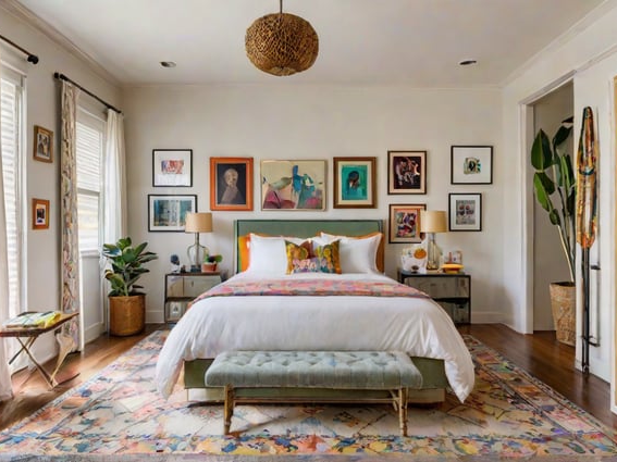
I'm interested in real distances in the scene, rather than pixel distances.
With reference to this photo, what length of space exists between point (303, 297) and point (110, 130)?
327 cm

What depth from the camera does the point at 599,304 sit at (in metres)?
3.37

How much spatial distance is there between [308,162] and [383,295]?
2.63m

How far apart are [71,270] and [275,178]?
246cm

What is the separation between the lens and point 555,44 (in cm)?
388

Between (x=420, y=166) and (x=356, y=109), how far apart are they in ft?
3.52

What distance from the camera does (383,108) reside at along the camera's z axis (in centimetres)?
512

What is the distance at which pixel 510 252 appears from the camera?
4963 mm

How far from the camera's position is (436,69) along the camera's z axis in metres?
4.56

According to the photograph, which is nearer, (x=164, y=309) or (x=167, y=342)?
(x=167, y=342)

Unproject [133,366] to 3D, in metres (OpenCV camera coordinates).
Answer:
(-1.49, 1.16, 3.44)

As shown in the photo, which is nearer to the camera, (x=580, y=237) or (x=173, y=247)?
(x=580, y=237)

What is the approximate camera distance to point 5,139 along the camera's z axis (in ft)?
10.2

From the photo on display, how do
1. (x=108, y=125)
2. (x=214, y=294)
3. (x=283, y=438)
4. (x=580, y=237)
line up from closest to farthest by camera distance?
(x=283, y=438)
(x=214, y=294)
(x=580, y=237)
(x=108, y=125)

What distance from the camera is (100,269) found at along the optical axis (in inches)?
182

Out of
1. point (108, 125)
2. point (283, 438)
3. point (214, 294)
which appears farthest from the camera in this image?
point (108, 125)

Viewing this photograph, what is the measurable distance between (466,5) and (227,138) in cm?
298

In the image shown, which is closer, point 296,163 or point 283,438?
point 283,438

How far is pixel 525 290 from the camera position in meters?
4.65

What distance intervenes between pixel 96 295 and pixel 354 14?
3.89 meters

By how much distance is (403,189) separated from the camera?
5.15 metres

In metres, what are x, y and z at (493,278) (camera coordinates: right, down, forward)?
(2.30, 0.60, 5.17)

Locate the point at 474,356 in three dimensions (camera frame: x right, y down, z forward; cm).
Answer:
(153, 115, 380)
